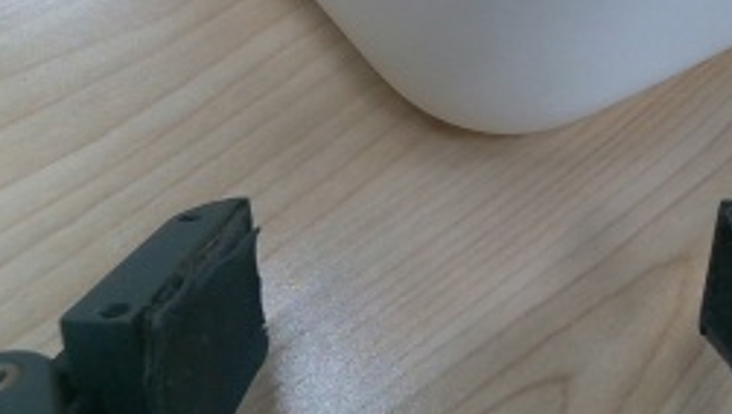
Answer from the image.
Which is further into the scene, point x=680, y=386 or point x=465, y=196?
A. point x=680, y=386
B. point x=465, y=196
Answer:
B
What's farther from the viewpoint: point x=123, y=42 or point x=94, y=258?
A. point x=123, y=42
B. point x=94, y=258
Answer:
A
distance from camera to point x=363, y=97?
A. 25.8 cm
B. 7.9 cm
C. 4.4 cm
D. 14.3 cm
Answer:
D
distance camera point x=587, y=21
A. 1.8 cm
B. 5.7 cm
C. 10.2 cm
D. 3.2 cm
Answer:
C
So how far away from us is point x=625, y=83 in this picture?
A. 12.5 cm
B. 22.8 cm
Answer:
A
